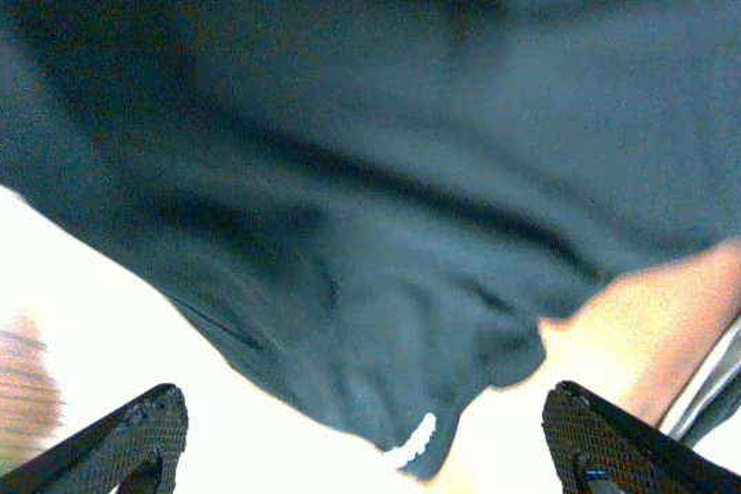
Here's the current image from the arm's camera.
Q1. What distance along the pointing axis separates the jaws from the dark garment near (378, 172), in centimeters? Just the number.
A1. 11.5

